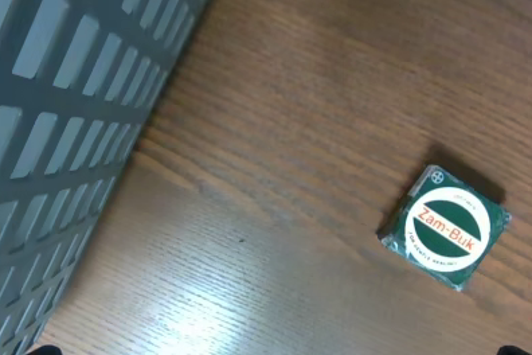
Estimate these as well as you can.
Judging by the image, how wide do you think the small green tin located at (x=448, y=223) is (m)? 0.065 metres
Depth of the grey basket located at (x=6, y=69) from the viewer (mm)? Approximately 124 millimetres.
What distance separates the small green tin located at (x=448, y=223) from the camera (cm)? I'd estimate 28.8 centimetres.
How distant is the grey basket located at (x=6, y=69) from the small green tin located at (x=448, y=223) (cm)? I'd say 25.7 centimetres.
